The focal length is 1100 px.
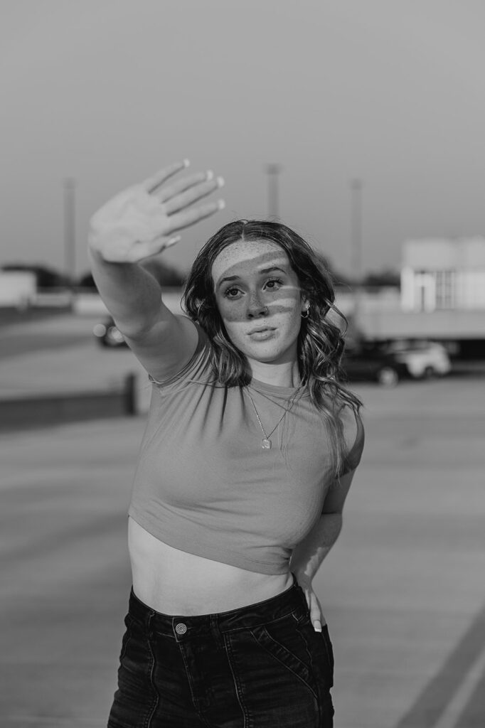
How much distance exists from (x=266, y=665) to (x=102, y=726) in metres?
2.33

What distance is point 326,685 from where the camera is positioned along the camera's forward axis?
247 cm

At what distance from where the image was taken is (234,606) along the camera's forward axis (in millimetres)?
2369

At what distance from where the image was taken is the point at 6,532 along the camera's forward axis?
8633mm

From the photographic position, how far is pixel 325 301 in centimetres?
260

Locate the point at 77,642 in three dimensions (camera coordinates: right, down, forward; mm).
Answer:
(-843, 1425, 5613)

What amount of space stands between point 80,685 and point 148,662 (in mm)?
2708

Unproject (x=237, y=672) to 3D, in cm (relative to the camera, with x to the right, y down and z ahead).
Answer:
(-1, 67, 238)

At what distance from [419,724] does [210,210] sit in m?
3.15

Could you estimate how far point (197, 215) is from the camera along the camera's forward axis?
2.03 metres

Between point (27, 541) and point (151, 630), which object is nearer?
point (151, 630)

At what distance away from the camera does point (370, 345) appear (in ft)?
133

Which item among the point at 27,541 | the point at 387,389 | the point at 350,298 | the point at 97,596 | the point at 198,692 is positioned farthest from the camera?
the point at 350,298

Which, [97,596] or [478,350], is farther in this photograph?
[478,350]

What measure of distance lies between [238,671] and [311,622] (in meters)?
0.23

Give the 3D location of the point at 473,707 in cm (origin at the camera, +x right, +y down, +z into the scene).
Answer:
(98, 146, 468)

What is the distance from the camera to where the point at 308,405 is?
249cm

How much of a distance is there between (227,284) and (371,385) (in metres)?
30.6

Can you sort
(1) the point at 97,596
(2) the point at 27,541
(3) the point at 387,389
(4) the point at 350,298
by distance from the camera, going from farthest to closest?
(4) the point at 350,298 > (3) the point at 387,389 > (2) the point at 27,541 > (1) the point at 97,596

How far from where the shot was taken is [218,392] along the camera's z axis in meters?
2.42

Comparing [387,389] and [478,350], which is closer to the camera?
[387,389]

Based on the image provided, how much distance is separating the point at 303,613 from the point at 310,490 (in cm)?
30

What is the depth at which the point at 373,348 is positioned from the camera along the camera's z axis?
3588cm
